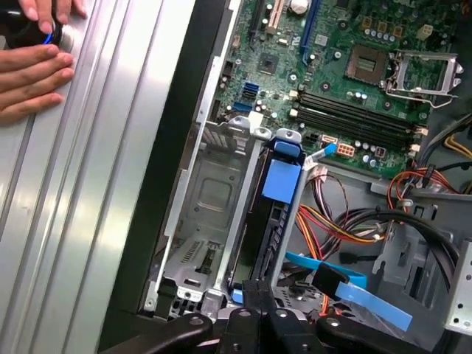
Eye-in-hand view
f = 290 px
> To reach the green circuit board at (346, 26) in this image, which way should the blue plastic latch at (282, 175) go vertically?
up
> Does the width of the blue plastic latch exceed 4 cm? True or false?
false
> in terms of distance from the camera, is the blue plastic latch farther or closer than the green circuit board at (346, 26)?
closer
